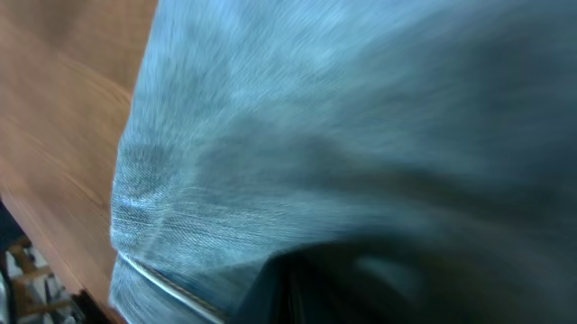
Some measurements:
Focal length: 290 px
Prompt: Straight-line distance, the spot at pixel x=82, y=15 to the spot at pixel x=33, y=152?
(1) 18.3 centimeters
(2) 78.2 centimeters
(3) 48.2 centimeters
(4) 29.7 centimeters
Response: (4) 29.7 centimeters

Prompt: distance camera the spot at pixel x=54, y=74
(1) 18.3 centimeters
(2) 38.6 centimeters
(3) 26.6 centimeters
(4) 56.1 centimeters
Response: (2) 38.6 centimeters

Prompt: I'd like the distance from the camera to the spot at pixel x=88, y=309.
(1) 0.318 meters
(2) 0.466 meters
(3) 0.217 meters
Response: (2) 0.466 meters

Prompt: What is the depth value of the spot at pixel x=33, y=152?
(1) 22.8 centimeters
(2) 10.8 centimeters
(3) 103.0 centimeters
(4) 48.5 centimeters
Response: (4) 48.5 centimeters

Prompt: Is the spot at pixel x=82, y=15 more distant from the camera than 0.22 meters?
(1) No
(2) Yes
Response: (2) Yes

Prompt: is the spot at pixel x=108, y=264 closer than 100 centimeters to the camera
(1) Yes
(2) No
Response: (1) Yes

